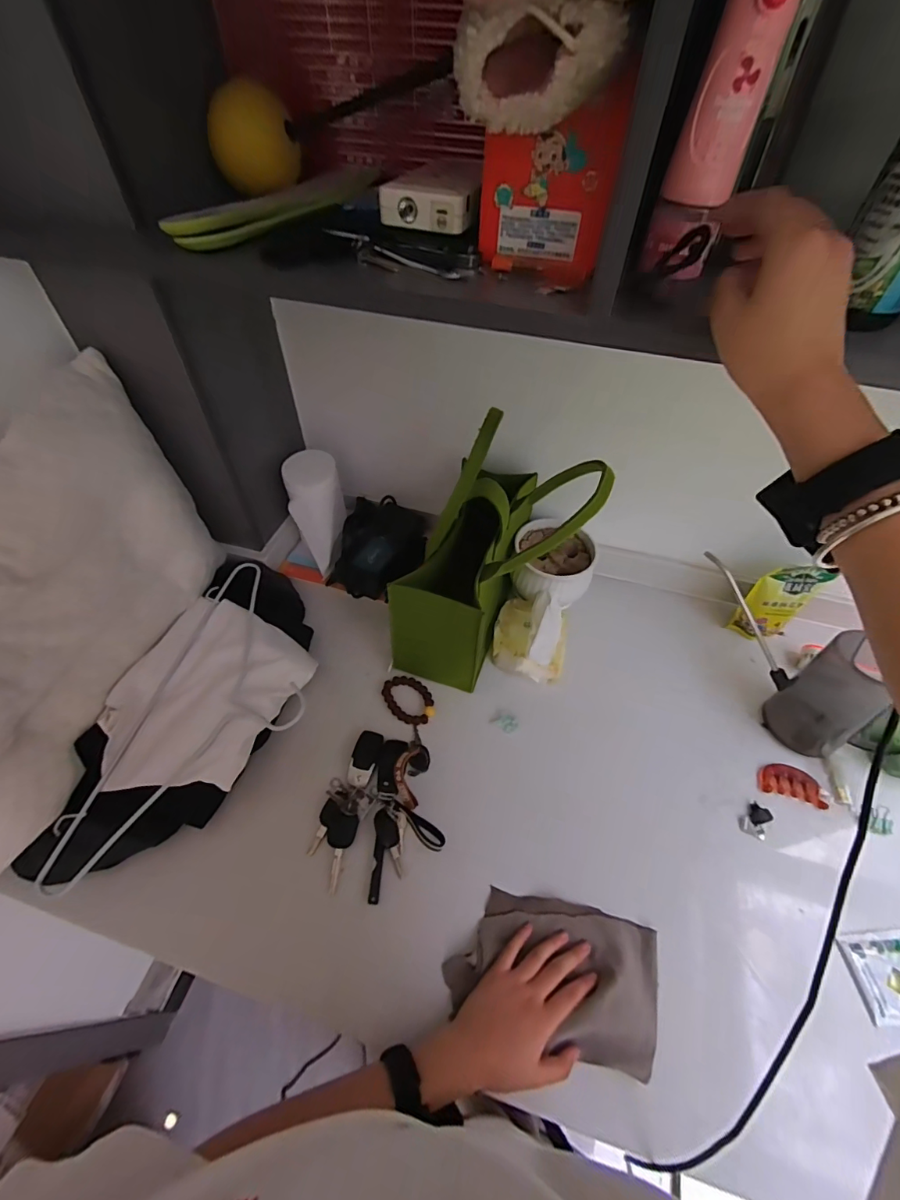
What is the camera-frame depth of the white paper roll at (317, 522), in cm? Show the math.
Opposite edges: (299, 451), (327, 576)
True span parallel to the image plane ~ 21.6 cm
Apparent span = sqrt((327 - 299)**2 + (576 - 451)**2) = 128 px
Focal length ~ 460 px
Depth = focal length * true span / apparent span = 460 * 21.6 / 128 = 77.6 cm
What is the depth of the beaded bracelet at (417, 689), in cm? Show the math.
Opposite edges: (383, 700), (434, 700)
True span parallel to the image plane ~ 7.4 cm
Apparent span = 434 - 383 = 51 px
Depth = focal length * true span / apparent span = 460 * 7.4 / 51 = 66.7 cm
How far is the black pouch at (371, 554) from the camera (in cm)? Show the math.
Opposite edges: (388, 496), (359, 598)
True span parallel to the image plane ~ 18.4 cm
Apparent span = sqrt((388 - 359)**2 + (598 - 496)**2) = 106 px
Depth = focal length * true span / apparent span = 460 * 18.4 / 106 = 79.8 cm
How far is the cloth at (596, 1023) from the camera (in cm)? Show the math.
Opposite edges: (442, 964), (656, 1044)
True span parallel to the image plane ~ 24.1 cm
Apparent span = sqrt((656 - 442)**2 + (1044 - 964)**2) = 228 px
Depth = focal length * true span / apparent span = 460 * 24.1 / 228 = 48.6 cm
